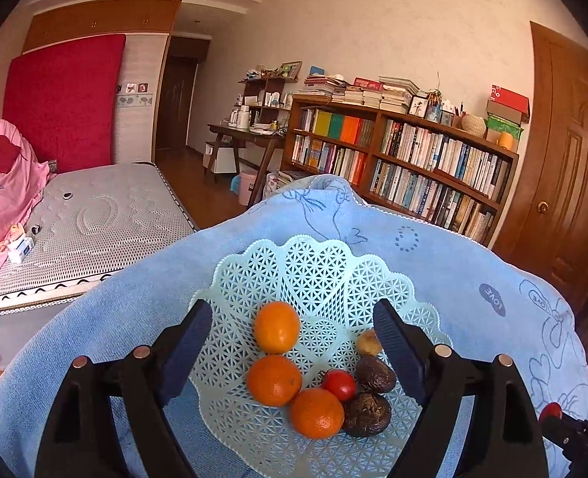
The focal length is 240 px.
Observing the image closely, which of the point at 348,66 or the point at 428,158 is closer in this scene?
the point at 428,158

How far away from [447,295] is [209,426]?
35.1cm

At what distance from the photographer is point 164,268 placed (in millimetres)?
185

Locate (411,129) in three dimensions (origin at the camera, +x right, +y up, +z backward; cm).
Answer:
(66.9, 62.2, -115.5)

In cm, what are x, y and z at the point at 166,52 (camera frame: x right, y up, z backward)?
(-175.4, 259.3, -222.8)

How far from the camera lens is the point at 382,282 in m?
0.237

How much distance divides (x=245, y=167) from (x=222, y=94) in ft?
4.955

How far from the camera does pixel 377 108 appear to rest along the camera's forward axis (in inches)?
47.46

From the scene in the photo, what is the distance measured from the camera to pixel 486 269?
378 millimetres

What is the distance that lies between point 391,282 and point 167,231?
3.411 feet

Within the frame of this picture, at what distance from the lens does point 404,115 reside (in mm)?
1101

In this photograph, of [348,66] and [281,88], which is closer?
[348,66]

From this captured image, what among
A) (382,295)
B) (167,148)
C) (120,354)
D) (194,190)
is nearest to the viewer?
(120,354)

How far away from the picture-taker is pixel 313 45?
5.633ft

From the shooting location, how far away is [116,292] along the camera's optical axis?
0.145 meters

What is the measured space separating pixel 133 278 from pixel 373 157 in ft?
4.719

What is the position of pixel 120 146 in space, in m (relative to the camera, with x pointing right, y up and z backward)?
(-2.327, 1.248, -2.441)

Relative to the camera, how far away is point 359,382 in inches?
6.52

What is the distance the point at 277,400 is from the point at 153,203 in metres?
1.368

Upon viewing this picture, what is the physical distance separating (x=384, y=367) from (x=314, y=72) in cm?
203.5

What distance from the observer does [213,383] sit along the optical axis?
12.7cm

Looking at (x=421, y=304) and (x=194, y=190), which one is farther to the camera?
(x=194, y=190)

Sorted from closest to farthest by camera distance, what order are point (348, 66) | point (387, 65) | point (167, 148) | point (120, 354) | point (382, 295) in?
point (120, 354) → point (382, 295) → point (387, 65) → point (348, 66) → point (167, 148)
